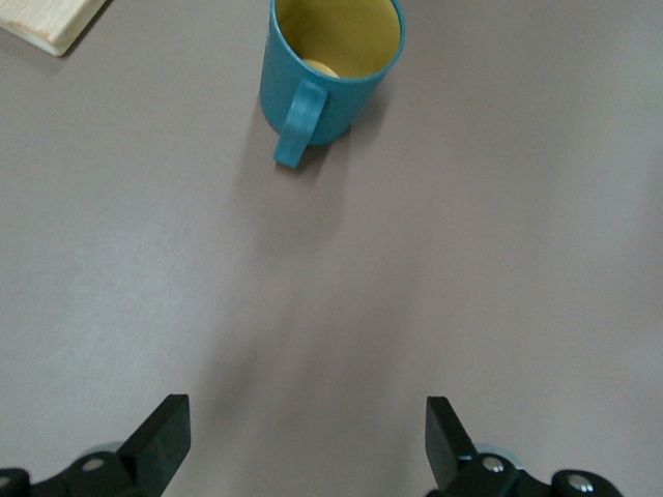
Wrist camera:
Prompt: Work out how far the surface at [212, 407] is from the camera's viewpoint. Round it.
Response: Approximately 27 centimetres.

Prompt: How far does the camera sit from the surface at [78, 72]? Round it.
Response: 28 centimetres or so.

Prompt: Quick one: depth of the surface at [411, 368]? Round it.
Response: Around 31 centimetres.

Prompt: What's the depth of the surface at [535, 77] in this frame? Round it.
Response: It's roughly 40 centimetres from the lens.

Prompt: Order the surface at [551, 49] and the surface at [225, 459] by distance to the camera: which is closest?
Response: The surface at [225, 459] is in front.

